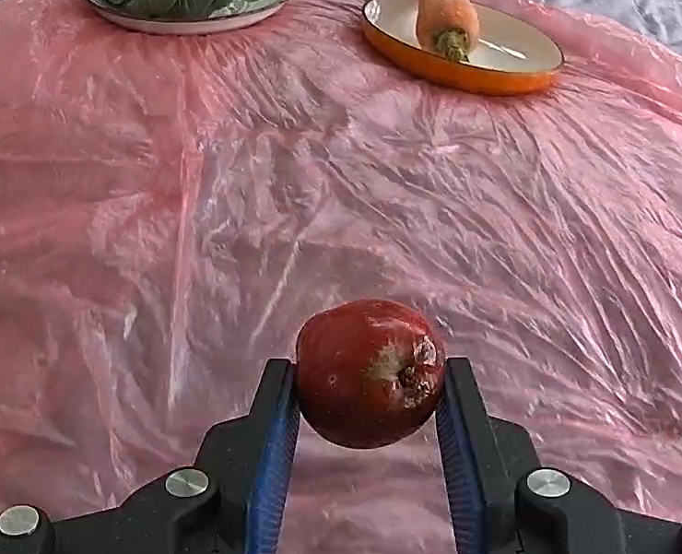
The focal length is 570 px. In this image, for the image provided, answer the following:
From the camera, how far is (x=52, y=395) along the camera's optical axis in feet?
0.589

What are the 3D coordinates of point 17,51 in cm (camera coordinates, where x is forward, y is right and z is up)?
(27.7, -19.5, 12.9)

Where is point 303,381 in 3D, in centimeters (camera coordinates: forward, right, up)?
(11.1, -0.7, -2.1)

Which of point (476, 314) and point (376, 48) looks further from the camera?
point (376, 48)

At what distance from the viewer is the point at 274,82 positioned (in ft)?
1.107

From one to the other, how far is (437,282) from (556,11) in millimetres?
378

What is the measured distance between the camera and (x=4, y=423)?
6.60 inches

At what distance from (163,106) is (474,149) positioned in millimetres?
182

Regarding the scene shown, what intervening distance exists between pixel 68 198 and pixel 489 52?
0.349 metres

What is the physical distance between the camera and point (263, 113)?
12.36 inches

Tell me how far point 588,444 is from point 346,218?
0.150 m

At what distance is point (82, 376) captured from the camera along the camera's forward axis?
187 mm

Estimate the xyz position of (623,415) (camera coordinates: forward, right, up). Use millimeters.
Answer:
(213, 118, -60)

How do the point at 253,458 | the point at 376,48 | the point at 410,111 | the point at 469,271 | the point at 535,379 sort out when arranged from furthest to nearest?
the point at 376,48, the point at 410,111, the point at 469,271, the point at 535,379, the point at 253,458

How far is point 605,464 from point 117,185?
244 mm

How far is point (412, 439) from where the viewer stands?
19.6 cm

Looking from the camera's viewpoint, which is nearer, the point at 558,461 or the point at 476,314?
the point at 558,461

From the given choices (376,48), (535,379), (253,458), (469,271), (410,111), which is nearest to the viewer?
(253,458)

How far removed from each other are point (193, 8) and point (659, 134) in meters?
0.356

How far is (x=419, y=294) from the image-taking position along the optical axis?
0.240 m

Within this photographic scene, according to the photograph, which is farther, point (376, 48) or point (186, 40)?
point (376, 48)

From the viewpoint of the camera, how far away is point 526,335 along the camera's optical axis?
0.771ft

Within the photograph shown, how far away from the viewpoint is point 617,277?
26.4 cm
